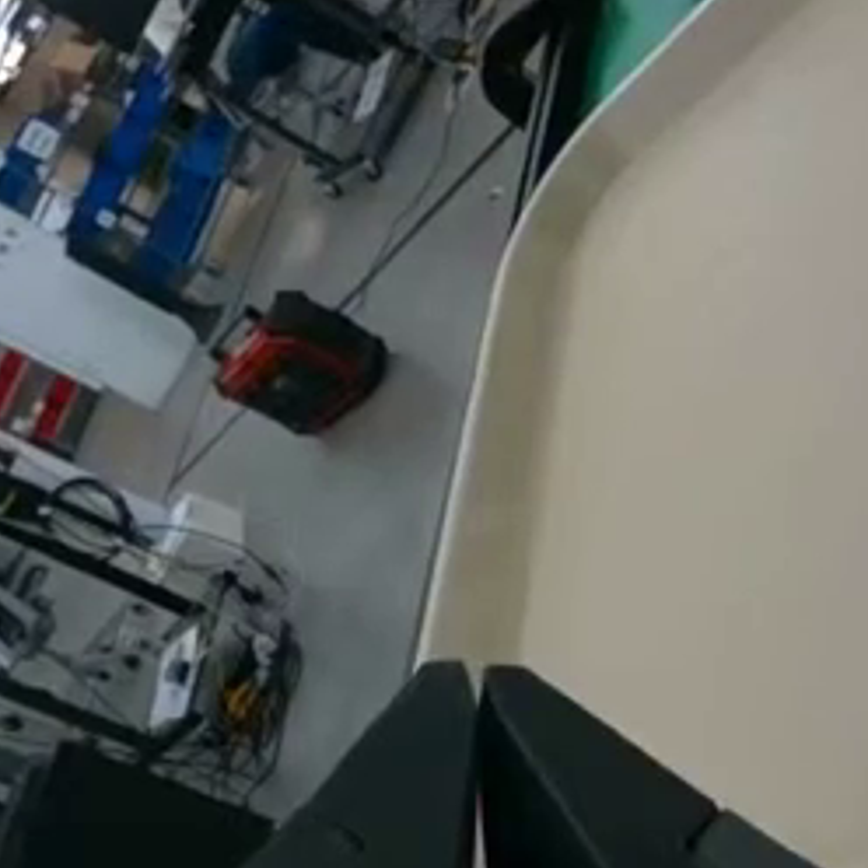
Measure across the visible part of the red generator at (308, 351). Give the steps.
Real size: about 39.4 cm
Edges: (275, 418), (330, 308)
Size in pixels = sqrt((330 - 275)^2 + (418 - 308)^2) = 123 px
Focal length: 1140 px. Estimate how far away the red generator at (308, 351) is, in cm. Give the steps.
Distance = focal length * real size / size in pixels = 1140 * 39.4 / 123 = 365.2 cm
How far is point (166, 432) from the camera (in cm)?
430.8
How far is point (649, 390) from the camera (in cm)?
35.1
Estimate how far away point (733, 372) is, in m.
0.314
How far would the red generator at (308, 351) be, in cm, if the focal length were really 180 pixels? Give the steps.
Distance = focal length * real size / size in pixels = 180 * 39.4 / 123 = 57.7 cm
